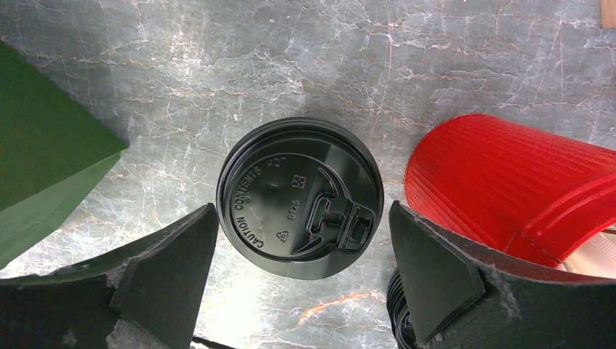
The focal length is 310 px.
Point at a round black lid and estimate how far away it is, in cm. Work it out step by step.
Pixel: (300, 188)
Edges: (221, 171), (378, 223)
Size in pixels = sqrt((378 - 221)^2 + (223 - 171)^2) = 165 px
True size: about 8.3 cm
Depth = focal length * true size / size in pixels = 310 * 8.3 / 165 = 15.6 cm
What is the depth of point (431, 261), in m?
0.101
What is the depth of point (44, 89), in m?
0.219
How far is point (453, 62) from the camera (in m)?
0.236
